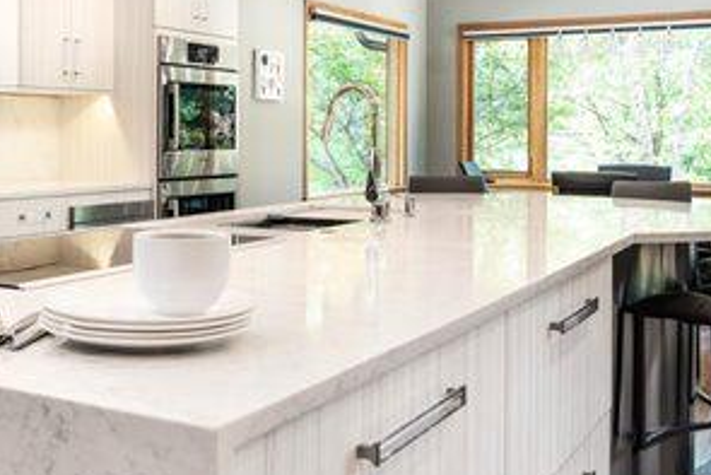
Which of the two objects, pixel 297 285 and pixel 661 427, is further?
pixel 661 427

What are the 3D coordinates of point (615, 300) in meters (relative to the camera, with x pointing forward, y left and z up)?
(2.81, -0.71, -0.17)

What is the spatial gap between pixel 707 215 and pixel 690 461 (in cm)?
78

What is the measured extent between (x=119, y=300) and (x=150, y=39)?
3.66 meters

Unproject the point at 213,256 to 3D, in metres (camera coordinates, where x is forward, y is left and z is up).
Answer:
(1.08, 0.16, -0.02)

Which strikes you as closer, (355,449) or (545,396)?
(355,449)

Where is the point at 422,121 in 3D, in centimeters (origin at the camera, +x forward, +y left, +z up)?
(863, -59, 104)

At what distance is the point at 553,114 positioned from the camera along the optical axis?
8.37m

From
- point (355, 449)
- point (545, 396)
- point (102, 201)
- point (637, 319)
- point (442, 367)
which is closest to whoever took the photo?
point (355, 449)

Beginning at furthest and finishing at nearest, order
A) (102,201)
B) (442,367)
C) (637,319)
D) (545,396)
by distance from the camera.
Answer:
(102,201), (637,319), (545,396), (442,367)

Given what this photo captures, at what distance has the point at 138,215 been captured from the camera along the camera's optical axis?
15.3ft

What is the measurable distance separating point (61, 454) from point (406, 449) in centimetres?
50

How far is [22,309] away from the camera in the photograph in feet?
4.29

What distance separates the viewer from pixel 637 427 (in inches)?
114

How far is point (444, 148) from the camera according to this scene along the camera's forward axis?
867 centimetres

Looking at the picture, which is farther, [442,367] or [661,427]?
[661,427]

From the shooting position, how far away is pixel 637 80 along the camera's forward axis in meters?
8.07

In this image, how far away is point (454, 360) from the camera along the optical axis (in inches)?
55.3

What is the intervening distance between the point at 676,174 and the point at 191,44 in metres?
4.58

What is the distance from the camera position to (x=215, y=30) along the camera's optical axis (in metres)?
5.11

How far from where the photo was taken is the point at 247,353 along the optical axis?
3.54 feet

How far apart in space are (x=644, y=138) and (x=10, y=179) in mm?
5357

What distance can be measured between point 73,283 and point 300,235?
2.90 feet
